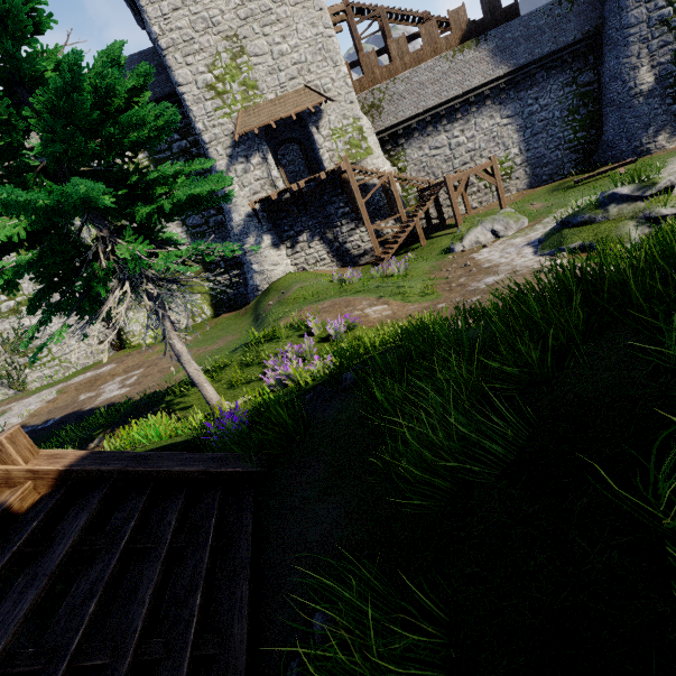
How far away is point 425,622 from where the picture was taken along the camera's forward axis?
1.59 meters

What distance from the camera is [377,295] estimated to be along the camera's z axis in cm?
1351

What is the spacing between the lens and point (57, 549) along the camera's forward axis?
3.10 metres

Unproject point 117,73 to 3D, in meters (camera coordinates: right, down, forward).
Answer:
(-3.48, -4.17, 5.67)

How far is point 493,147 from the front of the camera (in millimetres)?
25347

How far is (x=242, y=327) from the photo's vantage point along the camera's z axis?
68.6 feet

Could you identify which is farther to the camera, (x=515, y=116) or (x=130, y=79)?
(x=515, y=116)

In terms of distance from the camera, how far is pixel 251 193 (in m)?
22.5

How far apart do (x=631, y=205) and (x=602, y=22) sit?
20164 millimetres

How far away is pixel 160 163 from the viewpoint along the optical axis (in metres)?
23.7

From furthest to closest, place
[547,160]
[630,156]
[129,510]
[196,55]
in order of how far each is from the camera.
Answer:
[547,160] → [630,156] → [196,55] → [129,510]

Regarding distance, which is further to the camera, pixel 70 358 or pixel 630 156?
pixel 70 358

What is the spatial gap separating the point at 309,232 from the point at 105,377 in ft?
49.6

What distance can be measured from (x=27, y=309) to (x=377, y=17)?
91.8 feet

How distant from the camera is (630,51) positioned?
21.2 meters

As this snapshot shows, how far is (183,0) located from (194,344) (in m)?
18.9

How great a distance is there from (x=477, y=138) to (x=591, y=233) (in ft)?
57.5

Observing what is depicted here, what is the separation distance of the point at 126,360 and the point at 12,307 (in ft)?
32.3

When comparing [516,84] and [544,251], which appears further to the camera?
[516,84]

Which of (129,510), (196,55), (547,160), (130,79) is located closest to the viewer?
(129,510)

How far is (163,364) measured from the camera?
19.0 meters

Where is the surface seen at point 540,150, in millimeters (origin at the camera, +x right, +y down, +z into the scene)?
(14136, -13057, 25277)

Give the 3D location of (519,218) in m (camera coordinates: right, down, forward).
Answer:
(8.83, -5.84, 17.61)
